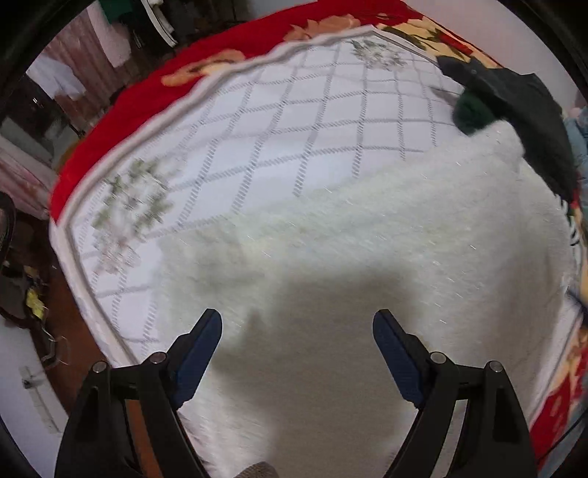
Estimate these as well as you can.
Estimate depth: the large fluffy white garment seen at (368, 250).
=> 197 millimetres.
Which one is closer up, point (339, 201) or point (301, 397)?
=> It's point (301, 397).
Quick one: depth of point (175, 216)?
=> The depth is 203 millimetres.
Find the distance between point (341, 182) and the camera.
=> I'd say 211 millimetres.
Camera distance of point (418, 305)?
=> That's 184 millimetres.
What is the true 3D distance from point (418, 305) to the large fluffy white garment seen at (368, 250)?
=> About 72 millimetres, straight-line.
